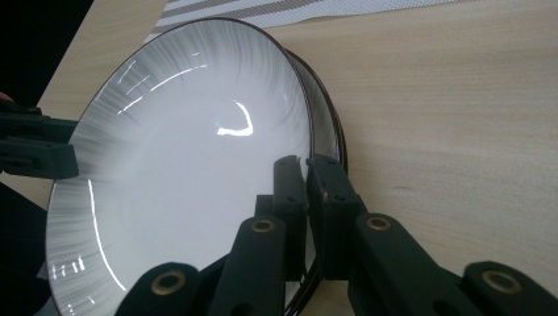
[INFO] viewer distance to pixel (400, 181): 14 centimetres.
[INFO] farthest of pixel (324, 167) and pixel (270, 241): Pixel (324, 167).
[INFO] pixel (363, 16) camera range: 18 centimetres.
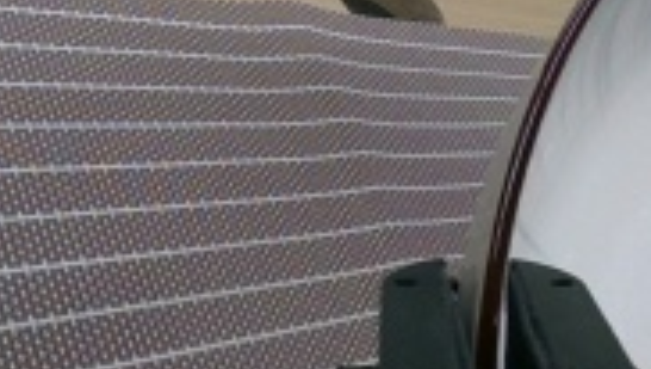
[INFO] viewer distance to pixel (94, 342): 17 centimetres.
[INFO] farthest of pixel (245, 324) and pixel (448, 152): Pixel (448, 152).
[INFO] pixel (370, 184) camera range: 24 centimetres.
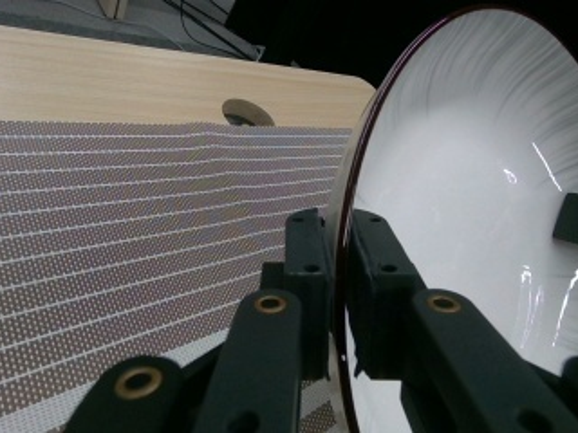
[INFO] viewer distance to pixel (340, 285): 9 centimetres.
[INFO] farthest of pixel (186, 145) and pixel (228, 73): Pixel (228, 73).
[INFO] pixel (186, 184) camera range: 26 centimetres.
